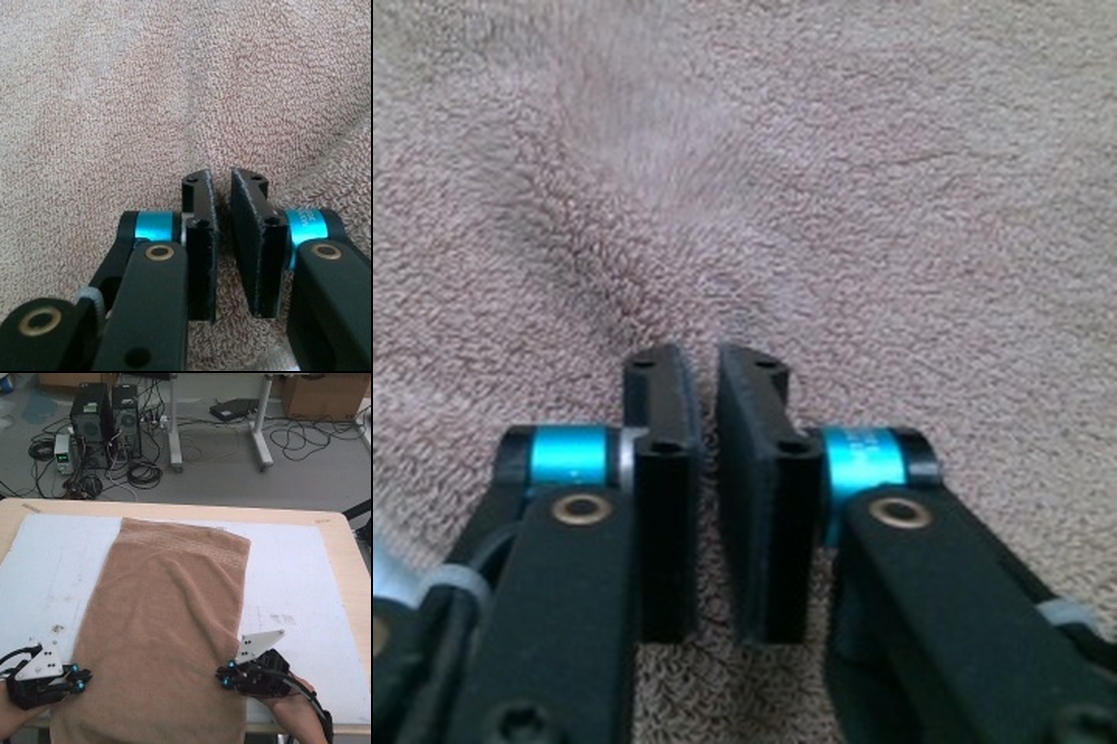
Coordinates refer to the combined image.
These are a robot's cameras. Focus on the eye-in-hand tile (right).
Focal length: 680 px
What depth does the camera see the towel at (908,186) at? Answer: The camera sees the towel at (908,186) at a depth of 15.9 centimeters.
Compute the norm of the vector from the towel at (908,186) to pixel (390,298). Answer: The 3D distance between the towel at (908,186) and pixel (390,298) comes to 11.3 centimeters.
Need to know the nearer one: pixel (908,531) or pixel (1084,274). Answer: In this photo, of pixel (908,531) and pixel (1084,274), the one closer to the camera is pixel (908,531).
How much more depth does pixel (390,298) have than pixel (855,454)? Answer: How much farther pixel (390,298) is than pixel (855,454) from the camera: 2.3 centimeters.
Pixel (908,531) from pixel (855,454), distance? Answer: Pixel (908,531) and pixel (855,454) are 1.4 centimeters apart.
